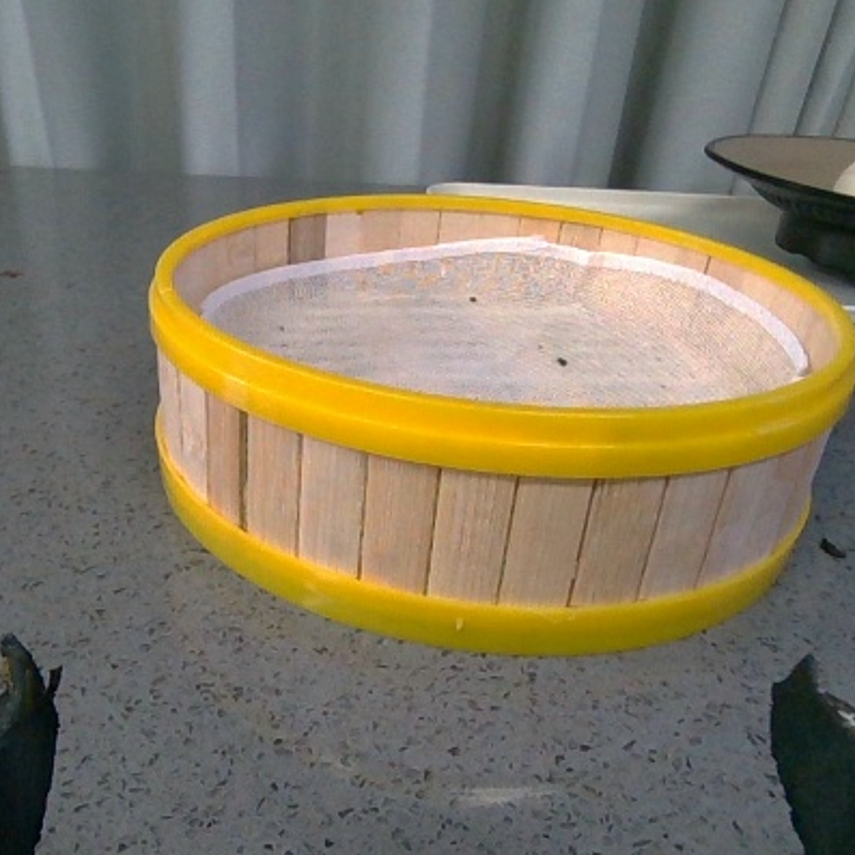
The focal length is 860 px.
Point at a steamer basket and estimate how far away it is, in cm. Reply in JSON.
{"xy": [418, 515], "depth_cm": 20.7}
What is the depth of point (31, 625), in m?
0.225
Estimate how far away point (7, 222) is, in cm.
57.2
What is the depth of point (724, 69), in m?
0.665
